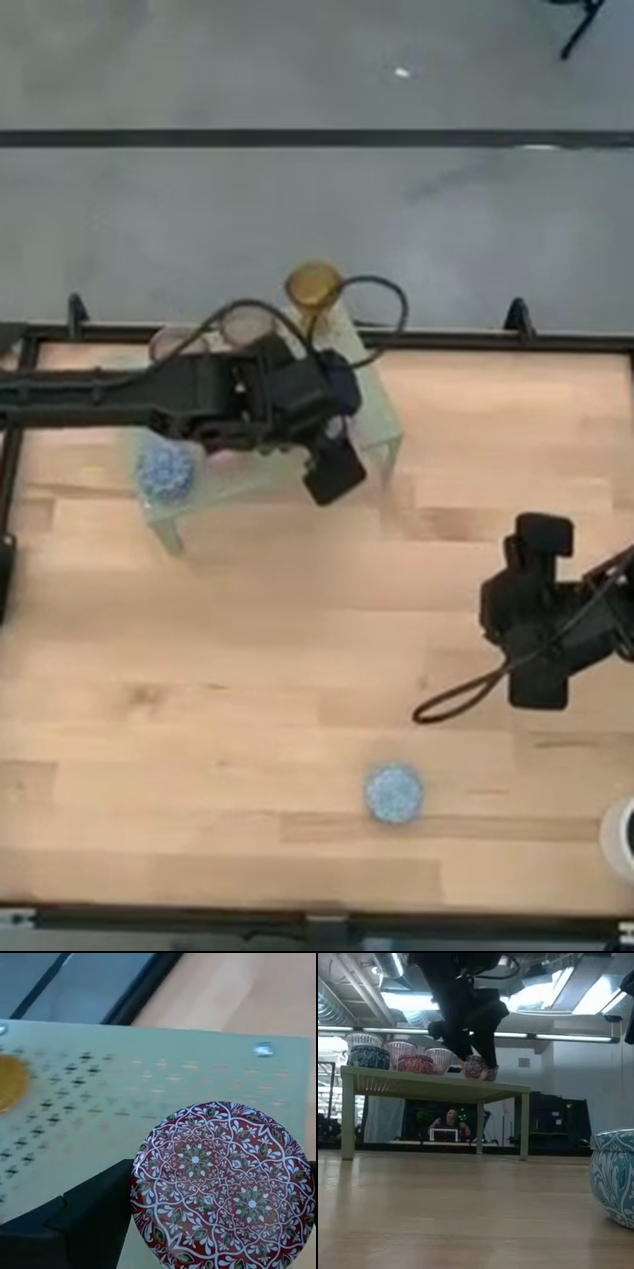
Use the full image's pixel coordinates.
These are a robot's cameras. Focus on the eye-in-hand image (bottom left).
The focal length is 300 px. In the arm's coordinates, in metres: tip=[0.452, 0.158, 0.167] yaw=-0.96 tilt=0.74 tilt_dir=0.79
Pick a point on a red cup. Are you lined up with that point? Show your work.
Red cup: at (223, 1193)
Going straight down, the gripper lands at: (219, 1173)
Gap right in the picture ≈ 0.001 m
Gap up in the picture ≈ -0.009 m
Picture right, in the arm's axes = (cos(yaw), sin(yaw)) = (cos(-0.96), sin(-0.96)) = (0.574, -0.819)
Picture up, in the arm's axes = (-sin(yaw), cos(yaw)) = (0.819, 0.574)
Move = gap right * picture right + gap up * picture up = 0.001 * (0.574, -0.819) + (-0.009) * (0.819, 0.574) = (-0.007, -0.006) m
Goal = tip + move = (0.452, 0.158) + (-0.007, -0.006) = (0.445, 0.152) m
Length of the move = sqrt((-0.007)^2 + (-0.006)^2) = 0.009 m
Lined up (within 0.02 m)? 0.009 < 0.02, so yes
